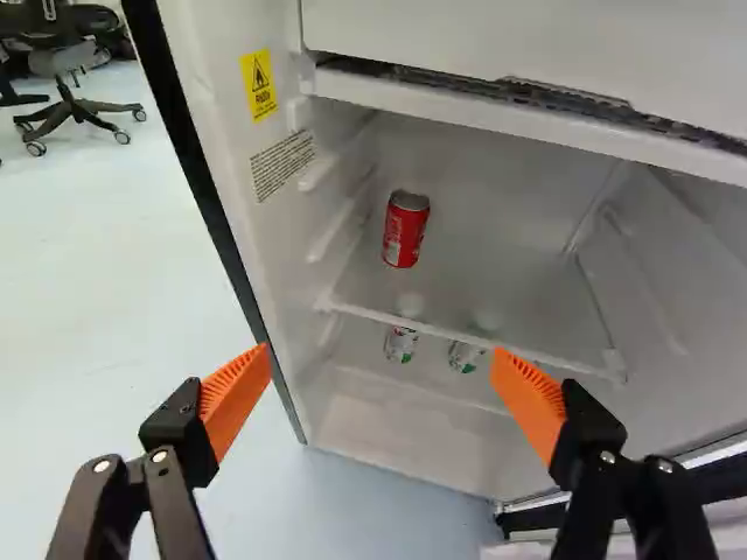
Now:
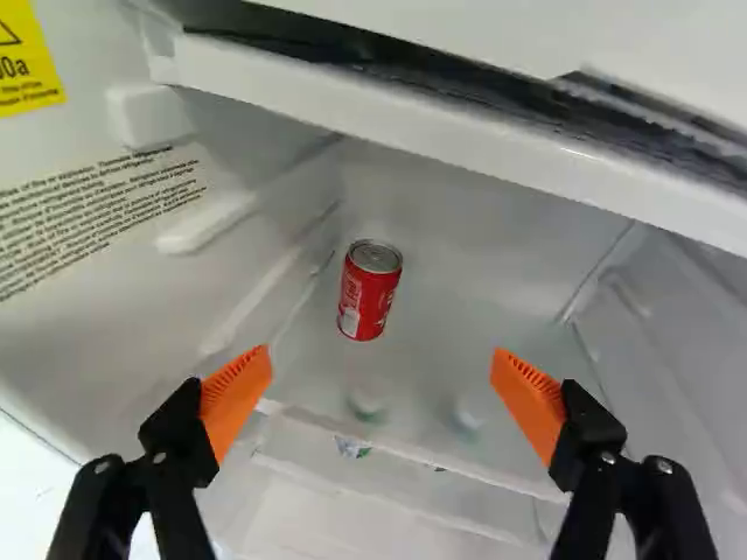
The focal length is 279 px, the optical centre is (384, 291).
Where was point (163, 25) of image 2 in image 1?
[308, 63]
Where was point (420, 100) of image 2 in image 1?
[438, 94]
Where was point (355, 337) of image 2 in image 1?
[397, 265]
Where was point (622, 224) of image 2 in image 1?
[611, 163]
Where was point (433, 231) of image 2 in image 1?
[454, 183]
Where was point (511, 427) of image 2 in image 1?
[519, 327]
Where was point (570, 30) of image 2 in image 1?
[501, 59]
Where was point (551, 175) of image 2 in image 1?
[506, 124]
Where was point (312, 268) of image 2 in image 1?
[359, 219]
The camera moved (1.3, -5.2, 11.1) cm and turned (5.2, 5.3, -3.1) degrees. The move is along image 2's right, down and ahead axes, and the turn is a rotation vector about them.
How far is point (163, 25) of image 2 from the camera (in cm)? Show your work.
Same point in image 1: (308, 63)
Lens distortion: too large to triangulate
Depth by eye ≈ 9.4 cm
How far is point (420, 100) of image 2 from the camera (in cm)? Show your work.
Same point in image 1: (438, 94)
Lens distortion: small
Without the rotation = (438, 94) rotated by (-5.2, -5.3, 3.1) degrees = (419, 134)
Parallax in y = 134 - 100 = 34 px
Pixels from centre = 134 - 291 = -157 px
Depth = (focal length × move down - pixels from centre × move ahead) / parallax = (279 × (-5.2) - (-157) × 11.1) / 34 = (-1450.8 - (-1742.7)) / 34 = 291.9 / 34 = 8.6 cm
